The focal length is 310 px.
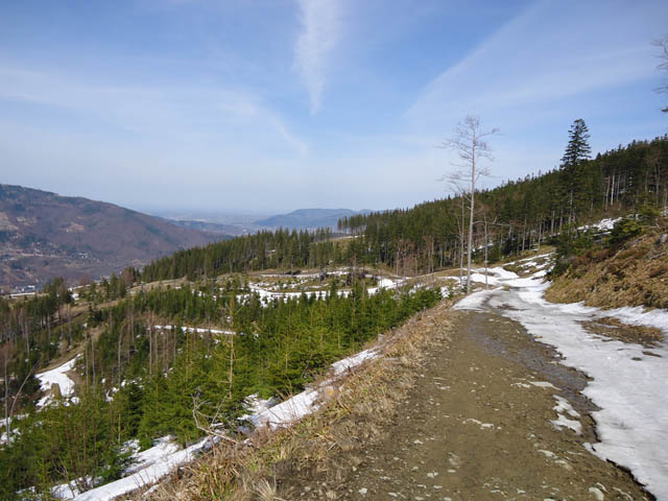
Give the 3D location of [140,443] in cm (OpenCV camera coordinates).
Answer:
(-1462, 1454, 2372)

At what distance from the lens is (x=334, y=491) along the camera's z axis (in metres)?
3.12

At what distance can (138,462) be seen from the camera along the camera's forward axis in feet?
64.4

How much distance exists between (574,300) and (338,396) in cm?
1711

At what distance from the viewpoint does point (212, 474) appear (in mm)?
3434

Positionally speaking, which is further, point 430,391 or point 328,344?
point 328,344

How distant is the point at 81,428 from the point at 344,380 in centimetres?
2237

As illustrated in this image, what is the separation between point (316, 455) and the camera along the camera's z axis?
3707 millimetres

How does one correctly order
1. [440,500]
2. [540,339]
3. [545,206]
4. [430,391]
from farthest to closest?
[545,206], [540,339], [430,391], [440,500]

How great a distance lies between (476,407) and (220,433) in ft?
12.7

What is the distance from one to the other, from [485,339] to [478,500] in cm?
713

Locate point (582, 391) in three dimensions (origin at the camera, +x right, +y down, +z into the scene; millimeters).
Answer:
(4455, 2531, 5621)

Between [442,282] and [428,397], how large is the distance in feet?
160

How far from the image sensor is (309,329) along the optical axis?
60.2 ft

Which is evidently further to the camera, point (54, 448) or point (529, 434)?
point (54, 448)

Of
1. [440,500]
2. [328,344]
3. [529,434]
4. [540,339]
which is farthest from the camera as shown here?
[328,344]

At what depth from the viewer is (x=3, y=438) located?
42156 mm

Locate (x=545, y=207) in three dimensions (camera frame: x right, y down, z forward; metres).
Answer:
(51.94, -10.64, 77.19)

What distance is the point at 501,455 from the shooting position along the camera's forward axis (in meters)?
3.73

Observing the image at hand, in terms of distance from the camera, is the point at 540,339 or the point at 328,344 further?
the point at 328,344

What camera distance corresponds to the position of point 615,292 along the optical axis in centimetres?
1370

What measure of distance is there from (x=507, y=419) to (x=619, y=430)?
4.40 ft

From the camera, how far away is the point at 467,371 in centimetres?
671
